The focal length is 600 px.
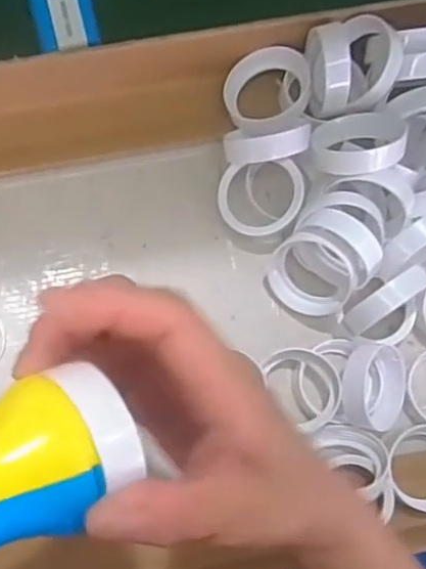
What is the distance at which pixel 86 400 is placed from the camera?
174 millimetres

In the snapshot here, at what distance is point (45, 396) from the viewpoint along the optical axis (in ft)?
0.57

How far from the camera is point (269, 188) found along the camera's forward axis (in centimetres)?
43.6

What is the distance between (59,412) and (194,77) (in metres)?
0.30

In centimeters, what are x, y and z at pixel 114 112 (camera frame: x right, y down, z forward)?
(-6.8, -11.1, 41.3)

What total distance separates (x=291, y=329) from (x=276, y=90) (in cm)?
16.4

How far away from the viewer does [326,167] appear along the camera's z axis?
0.41 metres

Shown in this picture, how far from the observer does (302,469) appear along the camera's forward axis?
0.22 meters

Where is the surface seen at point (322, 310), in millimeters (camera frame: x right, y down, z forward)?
(67, 20, 412)

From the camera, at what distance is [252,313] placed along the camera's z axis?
0.42m

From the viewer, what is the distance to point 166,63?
406 millimetres

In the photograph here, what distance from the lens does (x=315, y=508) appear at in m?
0.22

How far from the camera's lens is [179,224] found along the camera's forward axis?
0.41 meters

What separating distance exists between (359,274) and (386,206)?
0.219 feet

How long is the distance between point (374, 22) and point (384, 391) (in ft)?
0.75

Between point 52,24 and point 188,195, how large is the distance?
146 mm

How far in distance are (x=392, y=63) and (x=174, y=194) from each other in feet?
0.49

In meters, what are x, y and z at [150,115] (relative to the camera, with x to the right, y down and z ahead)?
(-0.045, -0.109, 0.419)
